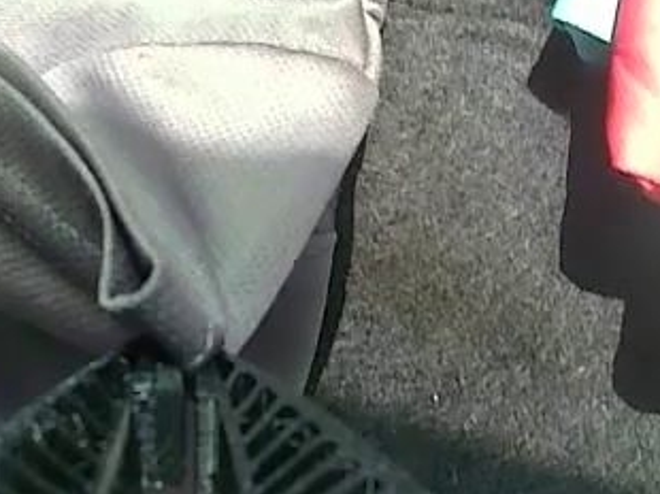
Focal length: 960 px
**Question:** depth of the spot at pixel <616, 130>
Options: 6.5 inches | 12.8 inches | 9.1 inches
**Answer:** 9.1 inches

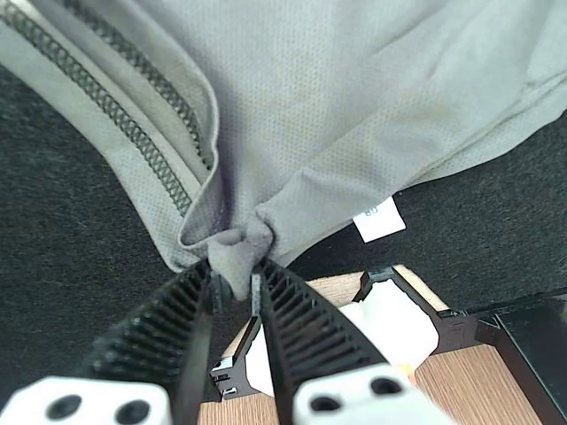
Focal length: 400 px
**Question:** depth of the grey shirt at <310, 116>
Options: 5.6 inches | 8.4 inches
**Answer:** 5.6 inches

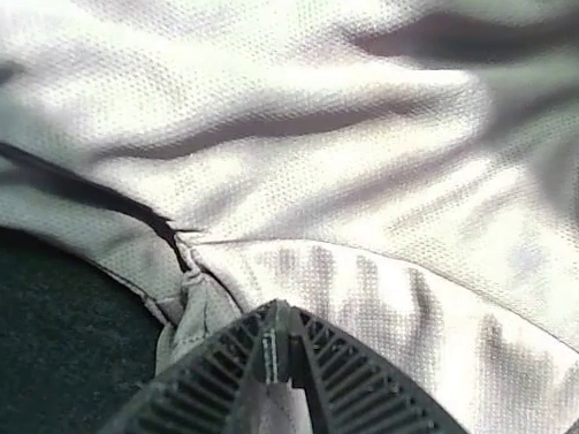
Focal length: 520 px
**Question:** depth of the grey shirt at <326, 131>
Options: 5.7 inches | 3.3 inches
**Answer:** 5.7 inches

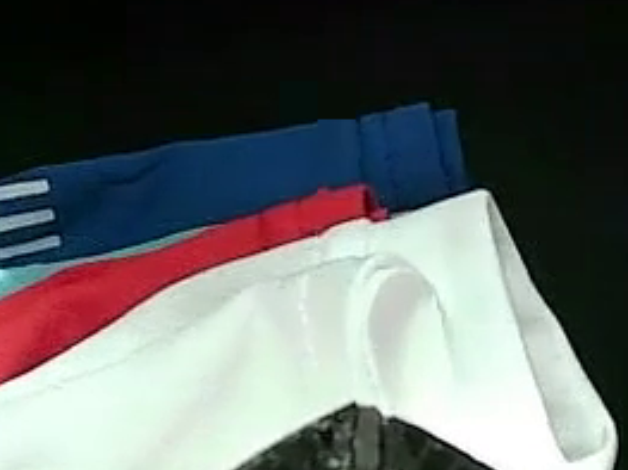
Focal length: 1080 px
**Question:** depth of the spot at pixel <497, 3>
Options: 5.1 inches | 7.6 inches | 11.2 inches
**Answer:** 11.2 inches

